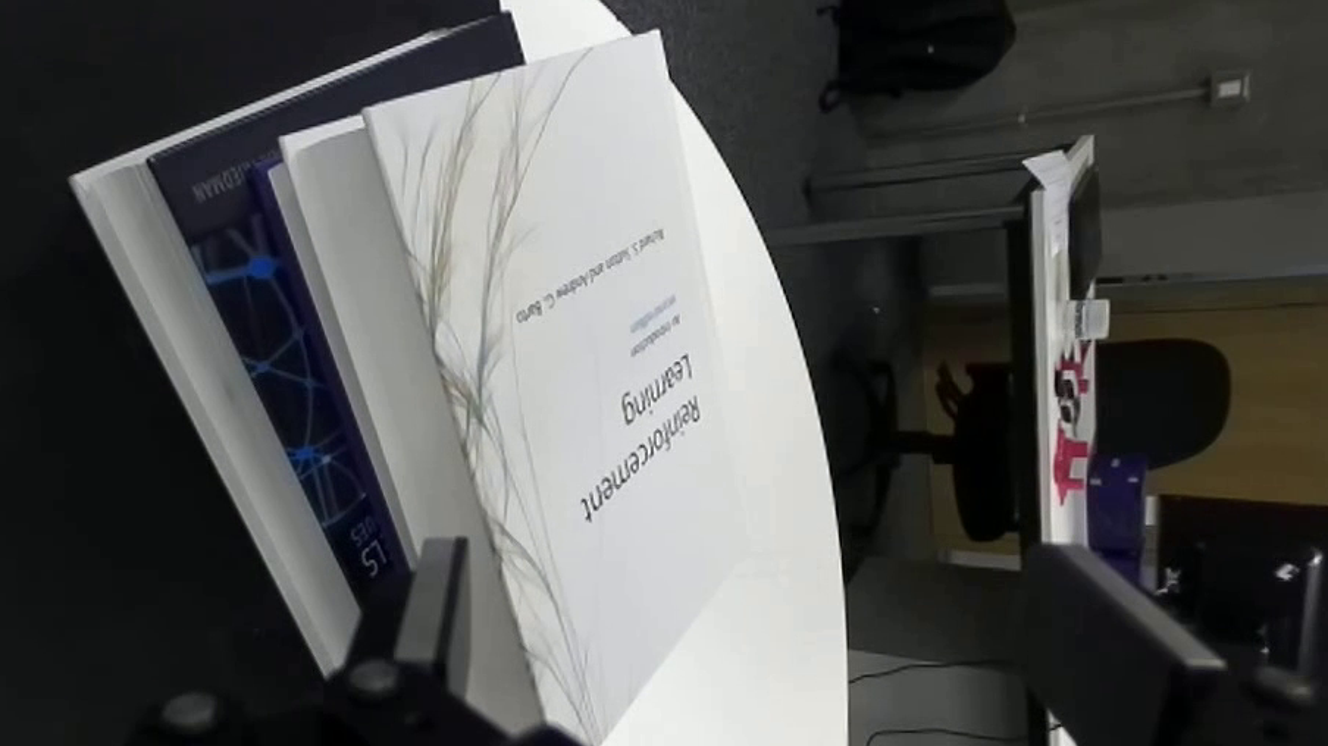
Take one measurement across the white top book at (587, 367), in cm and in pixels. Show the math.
Real size ≈ 22.9 cm
Edge pixels: (508, 71), (665, 657)
Size in pixels = √((665 − 508)² + (657 − 71)²) = 607 px
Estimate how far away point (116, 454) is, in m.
0.343
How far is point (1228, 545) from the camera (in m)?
2.162
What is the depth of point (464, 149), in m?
0.304
